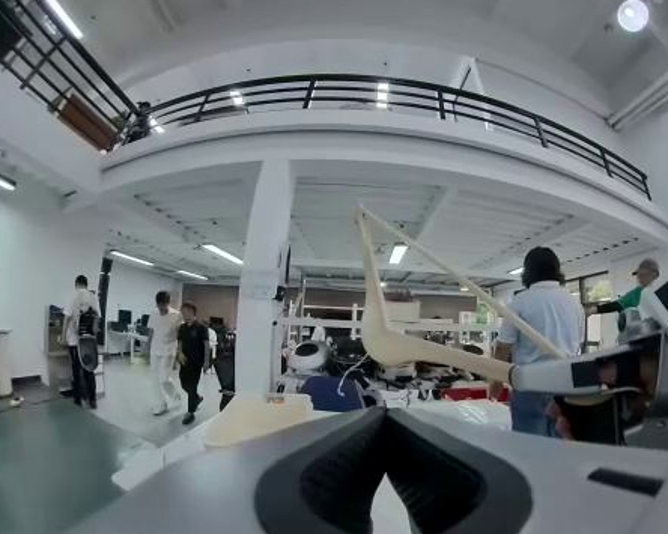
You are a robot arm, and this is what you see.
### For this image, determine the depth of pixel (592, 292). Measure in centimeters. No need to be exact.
About 300 cm

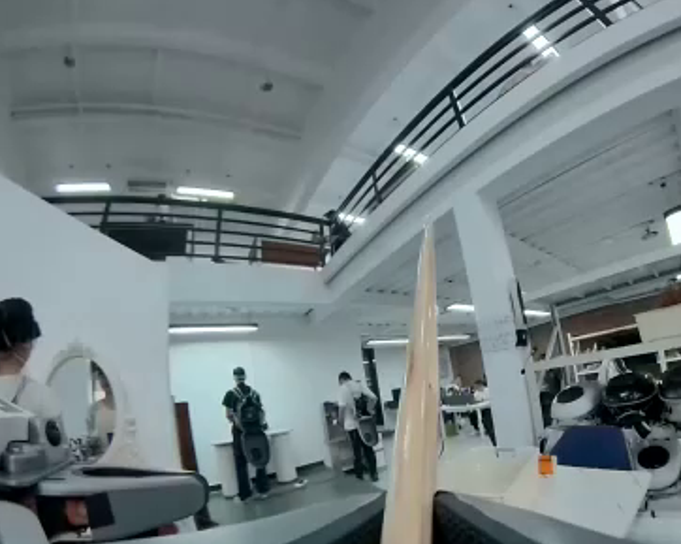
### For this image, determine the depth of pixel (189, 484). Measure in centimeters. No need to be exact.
About 15 cm

